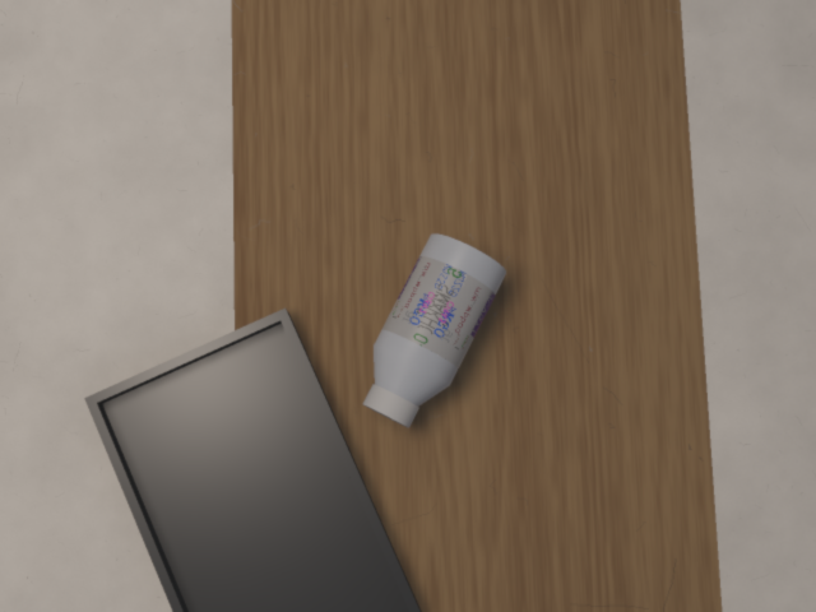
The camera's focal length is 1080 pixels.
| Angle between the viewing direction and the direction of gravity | 8 deg |
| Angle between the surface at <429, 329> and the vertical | 89 deg |
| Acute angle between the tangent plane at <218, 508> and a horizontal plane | 0 deg |
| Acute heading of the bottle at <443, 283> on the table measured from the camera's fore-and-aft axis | 27 deg |
